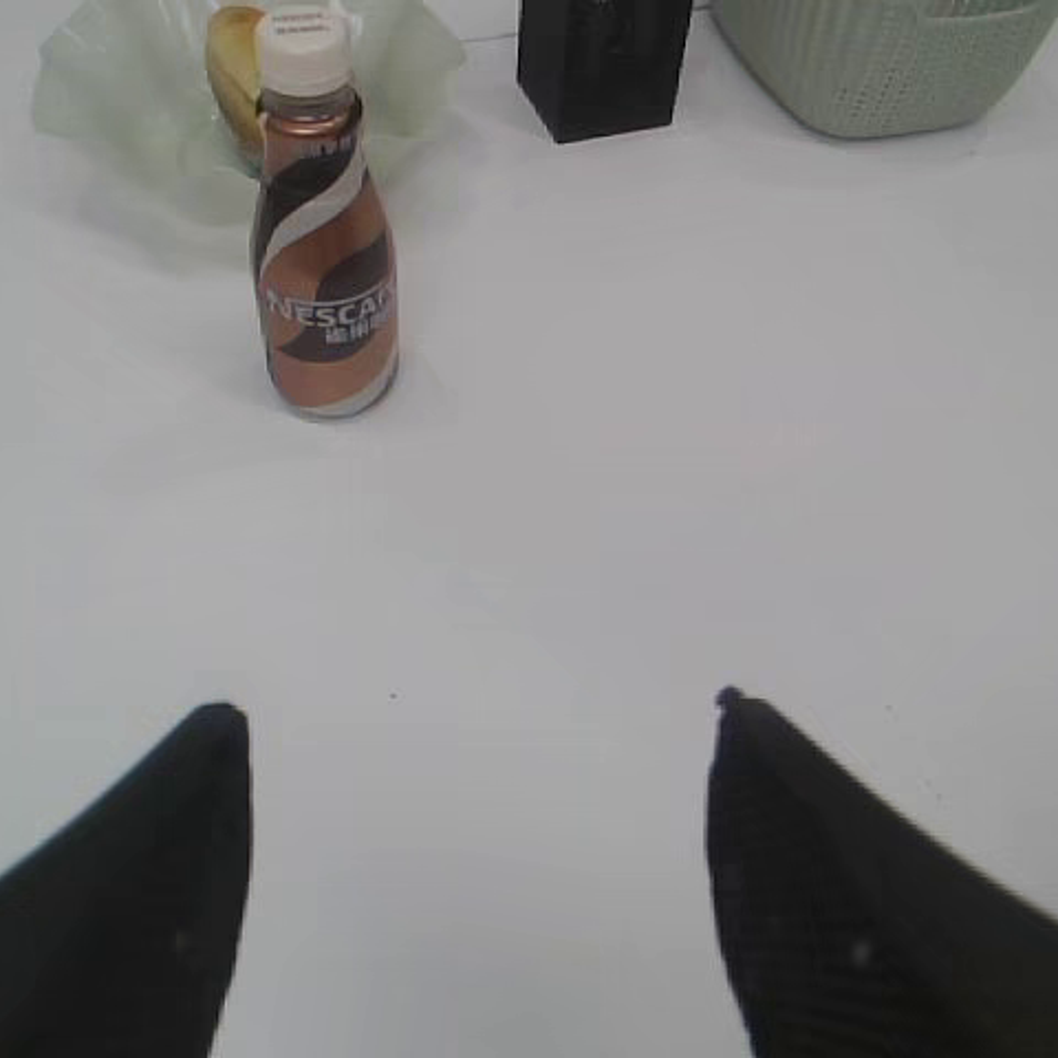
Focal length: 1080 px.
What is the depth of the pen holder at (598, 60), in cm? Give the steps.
True span ≈ 9.3 cm
Edges: (519, 71), (679, 71)
Span in pixels = 679 - 519 = 160 px
Depth = focal length * true span / span in pixels = 1080 * 9.3 / 160 = 62.8 cm
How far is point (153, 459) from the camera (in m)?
0.459
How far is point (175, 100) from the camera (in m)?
0.608
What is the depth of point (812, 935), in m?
0.090
